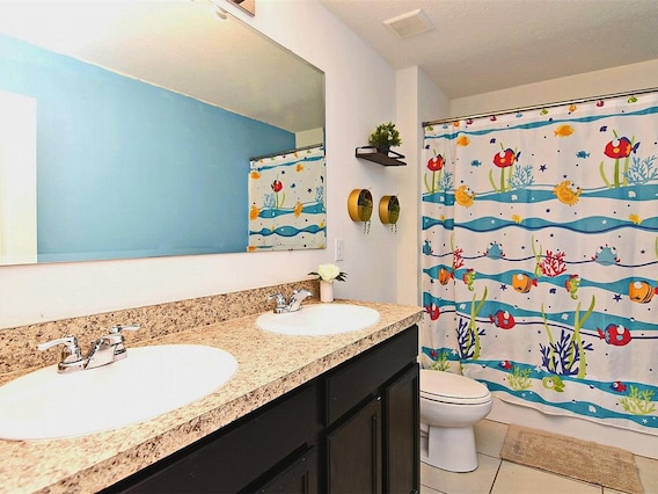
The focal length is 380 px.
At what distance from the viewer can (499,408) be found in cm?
251

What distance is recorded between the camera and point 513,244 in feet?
7.83

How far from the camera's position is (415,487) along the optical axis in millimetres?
1553

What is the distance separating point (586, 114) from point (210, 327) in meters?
2.32

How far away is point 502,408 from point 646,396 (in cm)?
75

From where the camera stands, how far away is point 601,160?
2.18 metres

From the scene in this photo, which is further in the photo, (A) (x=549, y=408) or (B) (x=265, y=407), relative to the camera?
(A) (x=549, y=408)

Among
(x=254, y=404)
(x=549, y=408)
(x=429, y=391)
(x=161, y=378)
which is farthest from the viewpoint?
(x=549, y=408)

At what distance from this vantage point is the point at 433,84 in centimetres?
286

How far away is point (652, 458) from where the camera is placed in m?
2.13

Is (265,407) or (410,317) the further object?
(410,317)

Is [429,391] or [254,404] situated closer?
[254,404]

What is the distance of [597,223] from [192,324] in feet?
7.20

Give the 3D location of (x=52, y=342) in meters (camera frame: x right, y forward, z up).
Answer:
(-0.58, 0.77, -0.20)

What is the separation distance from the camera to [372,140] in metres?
2.19

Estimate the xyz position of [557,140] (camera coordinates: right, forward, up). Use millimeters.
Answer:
(1337, 2283, 621)

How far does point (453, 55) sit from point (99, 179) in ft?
7.35

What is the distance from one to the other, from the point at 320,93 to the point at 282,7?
15.6 inches

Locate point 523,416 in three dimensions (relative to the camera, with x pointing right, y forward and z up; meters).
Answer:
(1.22, 2.44, -1.07)

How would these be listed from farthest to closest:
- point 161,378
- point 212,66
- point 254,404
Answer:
point 212,66, point 161,378, point 254,404

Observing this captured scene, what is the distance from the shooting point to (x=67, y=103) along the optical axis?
95cm

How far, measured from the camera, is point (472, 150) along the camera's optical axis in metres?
2.49

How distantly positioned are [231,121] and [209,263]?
549 mm
